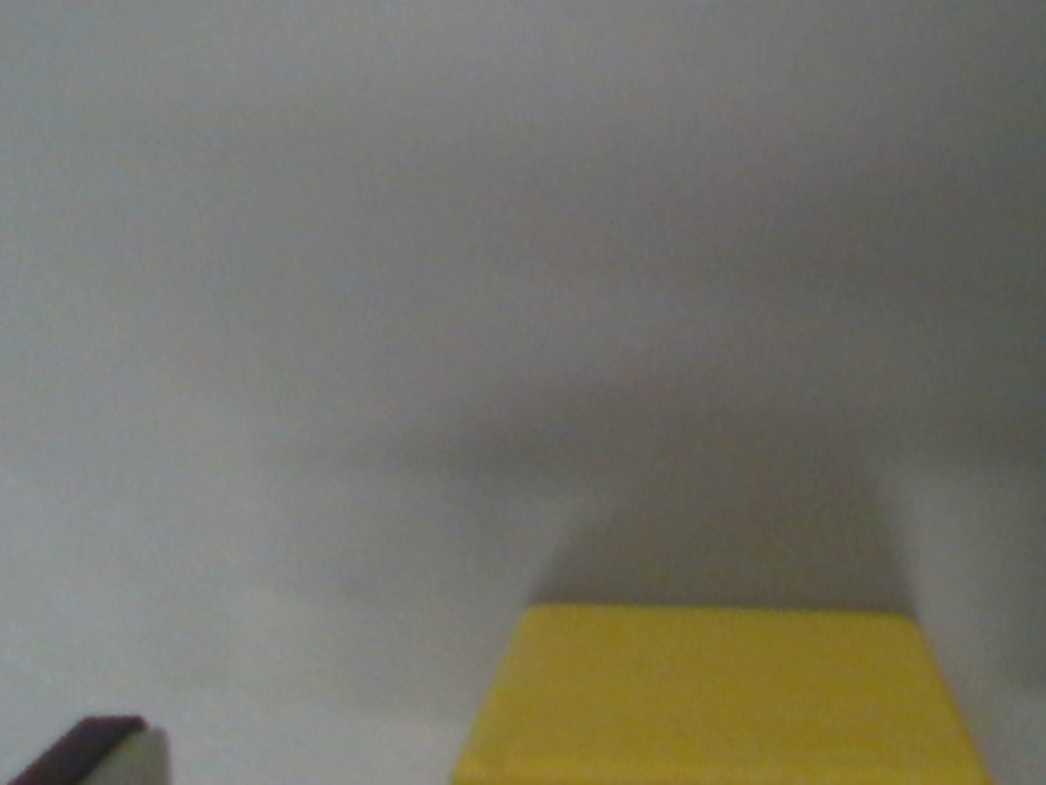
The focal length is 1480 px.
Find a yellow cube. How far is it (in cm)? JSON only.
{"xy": [610, 693], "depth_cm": 14.1}
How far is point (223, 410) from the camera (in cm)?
16.5
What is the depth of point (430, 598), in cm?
16.7
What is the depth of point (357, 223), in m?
0.163
